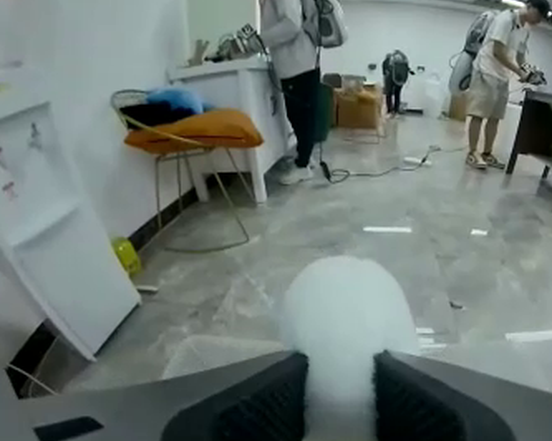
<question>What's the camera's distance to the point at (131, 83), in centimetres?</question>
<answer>113.2 centimetres</answer>
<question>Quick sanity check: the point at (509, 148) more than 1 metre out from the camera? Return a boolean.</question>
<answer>true</answer>
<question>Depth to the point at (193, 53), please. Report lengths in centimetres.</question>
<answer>148.4 centimetres</answer>
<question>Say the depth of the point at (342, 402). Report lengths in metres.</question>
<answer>0.092 metres</answer>
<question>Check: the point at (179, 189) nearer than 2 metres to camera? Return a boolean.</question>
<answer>true</answer>
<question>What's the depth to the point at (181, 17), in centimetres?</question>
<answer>130.9 centimetres</answer>
